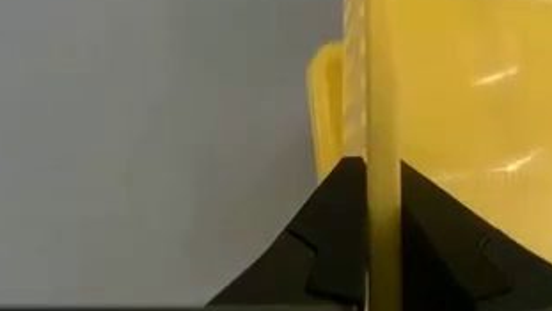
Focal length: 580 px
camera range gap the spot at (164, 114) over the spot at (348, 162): 4.8 inches
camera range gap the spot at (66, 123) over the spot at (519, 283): 6.3 inches
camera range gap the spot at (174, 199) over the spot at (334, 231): 5.8 inches
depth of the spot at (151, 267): 8.7 inches
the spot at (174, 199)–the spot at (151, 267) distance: 1.0 inches
